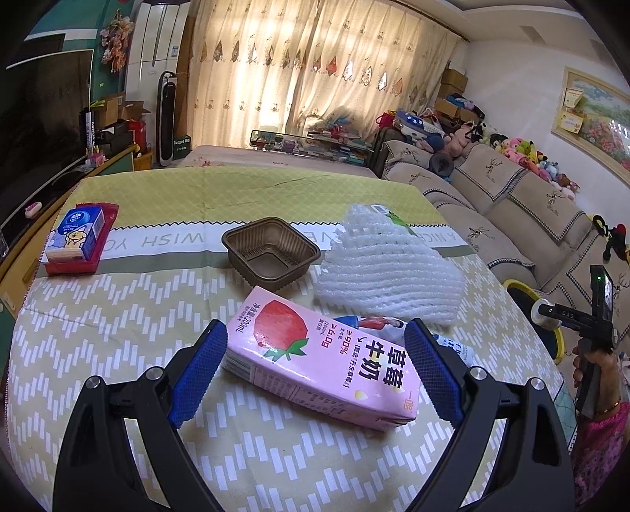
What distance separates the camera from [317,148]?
7.433ft

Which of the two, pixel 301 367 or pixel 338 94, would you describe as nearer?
pixel 301 367

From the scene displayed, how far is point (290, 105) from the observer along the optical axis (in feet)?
7.436

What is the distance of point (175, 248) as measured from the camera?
0.673 feet

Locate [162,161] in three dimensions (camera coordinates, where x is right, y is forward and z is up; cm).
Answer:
(-138.3, 178.6, 90.4)

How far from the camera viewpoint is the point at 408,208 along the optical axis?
0.381 metres

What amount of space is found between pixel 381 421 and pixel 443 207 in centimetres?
147.6

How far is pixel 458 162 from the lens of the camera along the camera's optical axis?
185.6cm

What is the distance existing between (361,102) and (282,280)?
2772mm

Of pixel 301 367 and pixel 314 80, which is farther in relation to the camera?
pixel 314 80

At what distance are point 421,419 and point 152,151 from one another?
2410mm

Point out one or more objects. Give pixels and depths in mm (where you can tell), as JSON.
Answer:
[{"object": "pink strawberry milk carton", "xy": [315, 358], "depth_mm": 122}, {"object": "wrapper", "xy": [375, 323], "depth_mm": 163}, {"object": "white foam net", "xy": [388, 271]}, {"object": "brown plastic tray", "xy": [271, 249], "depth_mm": 236}, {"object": "blue tissue pack", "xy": [78, 236]}, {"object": "beige sofa", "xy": [512, 204], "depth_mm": 1269}]

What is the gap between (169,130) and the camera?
65.90 inches

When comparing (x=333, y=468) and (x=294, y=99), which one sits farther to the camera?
(x=294, y=99)

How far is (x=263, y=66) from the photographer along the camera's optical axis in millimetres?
1874

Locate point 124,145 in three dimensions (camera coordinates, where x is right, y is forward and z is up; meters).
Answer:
(-1.428, 1.263, 0.866)

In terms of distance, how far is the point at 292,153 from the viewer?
221.4cm

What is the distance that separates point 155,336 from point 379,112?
2919 mm
